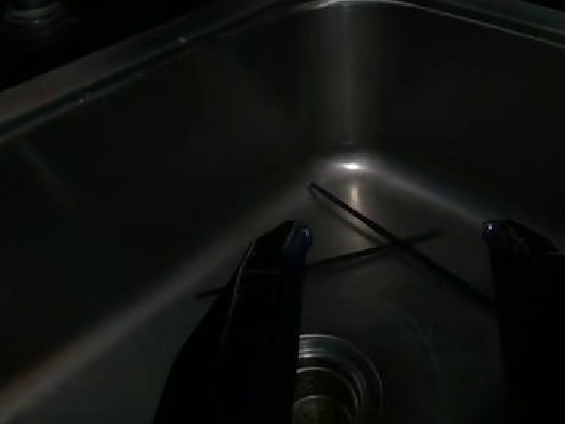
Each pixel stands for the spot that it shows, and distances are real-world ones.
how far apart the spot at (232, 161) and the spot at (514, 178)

approx. 250 millimeters

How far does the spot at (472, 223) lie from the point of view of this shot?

approx. 539 millimeters

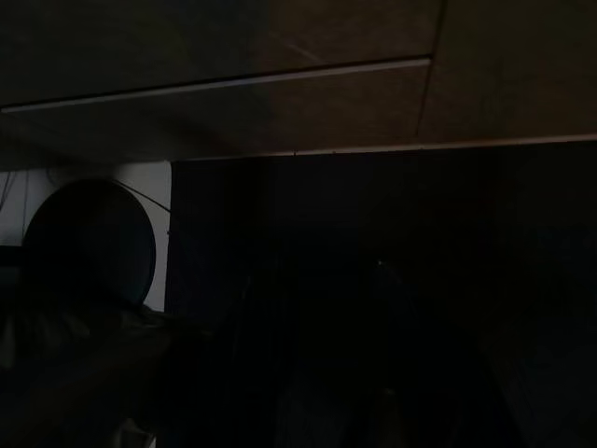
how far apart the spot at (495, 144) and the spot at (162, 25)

approx. 532 millimeters

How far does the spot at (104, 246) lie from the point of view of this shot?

approx. 762 millimeters

